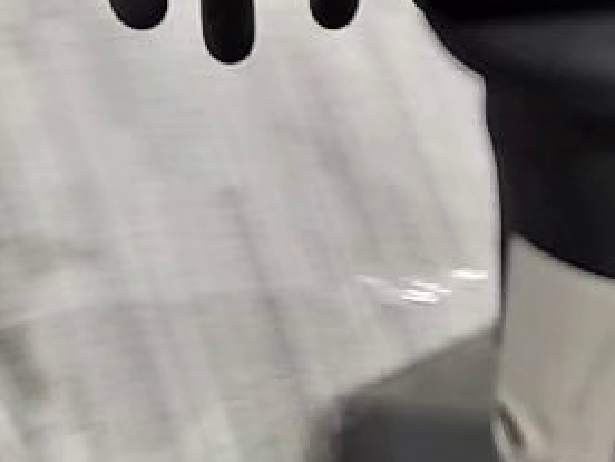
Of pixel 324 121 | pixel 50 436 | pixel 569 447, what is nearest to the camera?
pixel 569 447

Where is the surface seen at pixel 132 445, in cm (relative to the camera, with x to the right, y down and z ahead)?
(-13.7, 16.5, 53.9)

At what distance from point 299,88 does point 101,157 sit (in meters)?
0.200

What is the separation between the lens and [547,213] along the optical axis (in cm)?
7.3

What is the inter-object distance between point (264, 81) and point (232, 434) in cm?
31.3

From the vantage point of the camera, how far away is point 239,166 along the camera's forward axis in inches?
23.71

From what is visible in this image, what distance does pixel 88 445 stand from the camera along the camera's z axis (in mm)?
527

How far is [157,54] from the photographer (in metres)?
0.586

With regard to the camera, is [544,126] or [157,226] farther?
[157,226]

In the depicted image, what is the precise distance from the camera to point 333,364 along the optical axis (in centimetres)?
61.0

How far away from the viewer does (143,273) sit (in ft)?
1.831

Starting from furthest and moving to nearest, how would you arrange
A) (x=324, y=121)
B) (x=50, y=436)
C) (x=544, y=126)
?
(x=324, y=121)
(x=50, y=436)
(x=544, y=126)

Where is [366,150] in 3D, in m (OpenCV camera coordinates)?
(0.058, -0.080, 0.657)

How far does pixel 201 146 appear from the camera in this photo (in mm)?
590

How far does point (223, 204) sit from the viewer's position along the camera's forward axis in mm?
591

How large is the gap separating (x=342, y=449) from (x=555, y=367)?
1.744 feet

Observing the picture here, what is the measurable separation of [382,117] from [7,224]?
361mm

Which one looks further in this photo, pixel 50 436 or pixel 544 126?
pixel 50 436

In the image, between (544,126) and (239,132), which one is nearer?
(544,126)

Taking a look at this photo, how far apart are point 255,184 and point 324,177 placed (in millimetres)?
70

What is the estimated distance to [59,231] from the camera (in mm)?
537

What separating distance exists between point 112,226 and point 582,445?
492 mm

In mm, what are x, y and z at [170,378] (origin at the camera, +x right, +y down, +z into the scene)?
(-112, 118, 557)
